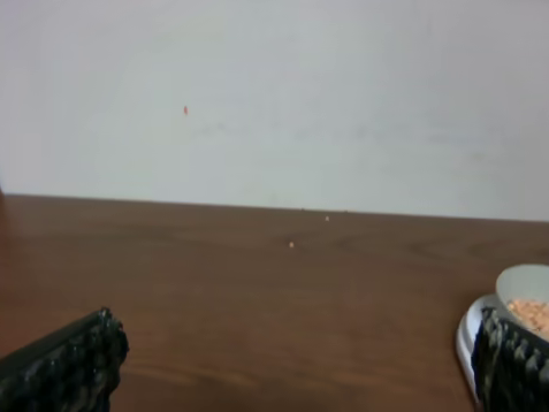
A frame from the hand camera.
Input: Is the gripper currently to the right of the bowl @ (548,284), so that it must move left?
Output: no
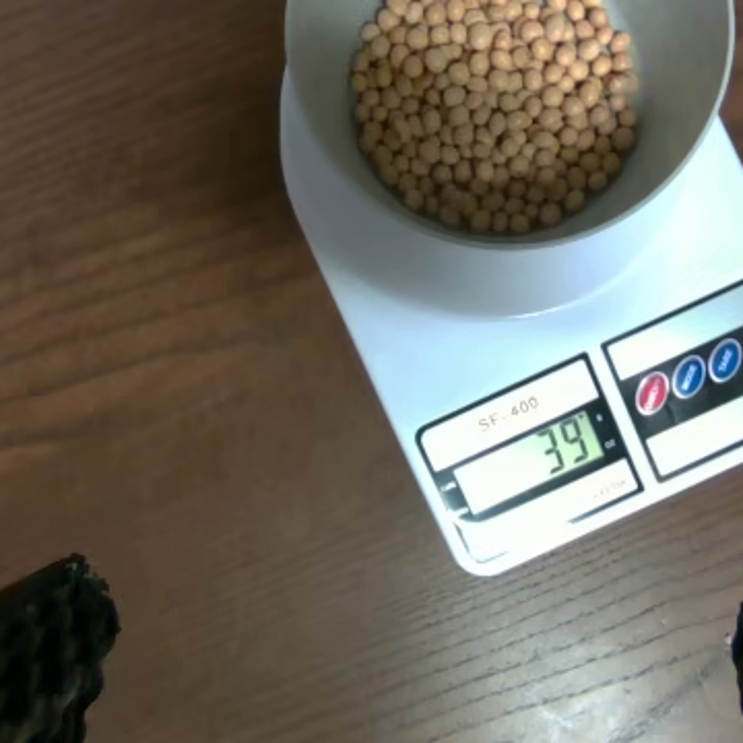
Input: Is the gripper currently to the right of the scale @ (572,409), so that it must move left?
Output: no
